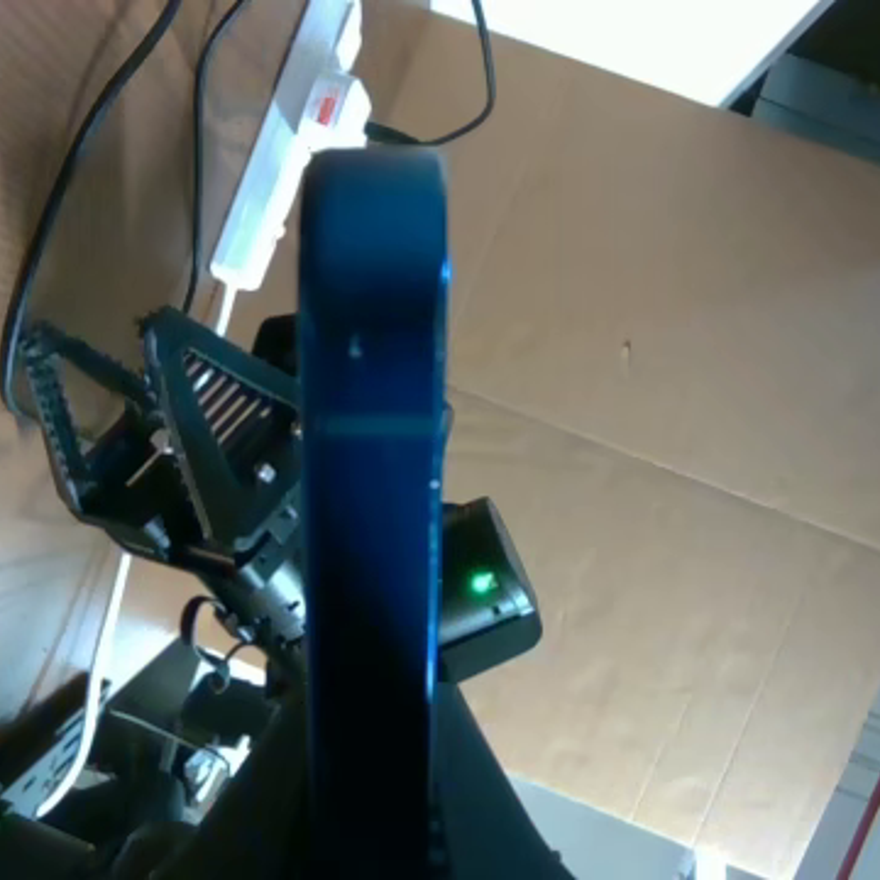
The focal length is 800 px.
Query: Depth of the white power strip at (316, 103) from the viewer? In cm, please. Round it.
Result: From the viewpoint of this photo, the white power strip at (316, 103) is 50 cm away.
